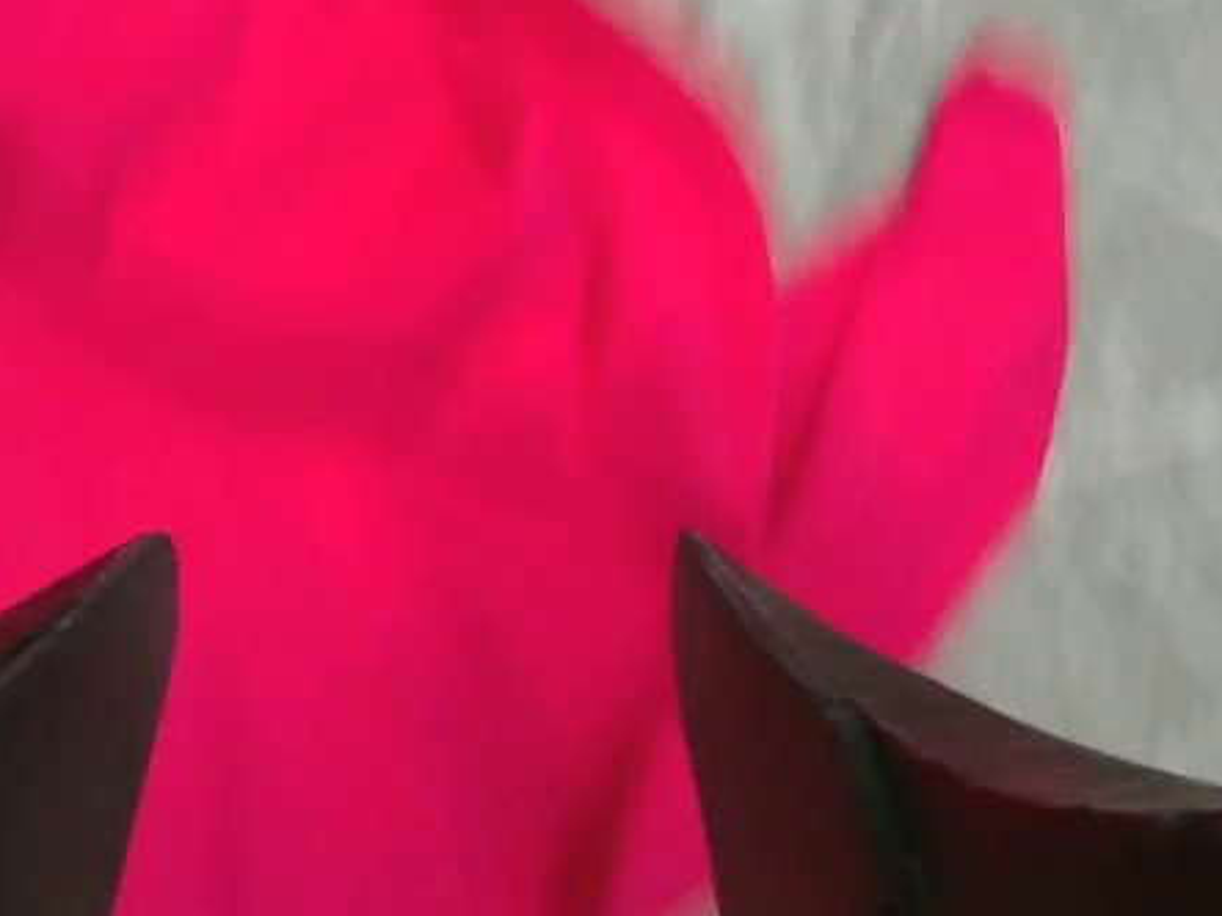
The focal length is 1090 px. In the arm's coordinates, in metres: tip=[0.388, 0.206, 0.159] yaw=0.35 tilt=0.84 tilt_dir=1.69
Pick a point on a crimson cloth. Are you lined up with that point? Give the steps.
Crimson cloth: pixel (78, 158)
Going straight down, the gripper lands at: (312, 463)
Offset right in the picture ~ -0.055 m
Offset up in the picture ~ 0.076 m
Picture right, in the arm's axes = (cos(yaw), sin(yaw)) = (cos(0.35), sin(0.35)) = (0.939, 0.343)
Picture up, in the arm's axes = (-sin(yaw), cos(yaw)) = (-0.343, 0.939)
Move = offset right * picture right + offset up * picture up = -0.055 * (0.939, 0.343) + 0.076 * (-0.343, 0.939) = (-0.078, 0.052) m
Goal = tip + move = (0.388, 0.206) + (-0.078, 0.052) = (0.310, 0.258) m
Length of the move = sqrt((-0.078)**2 + 0.052**2) = 0.094 m
Lined up (within 0.02 m)? 0.094 >= 0.02, so no
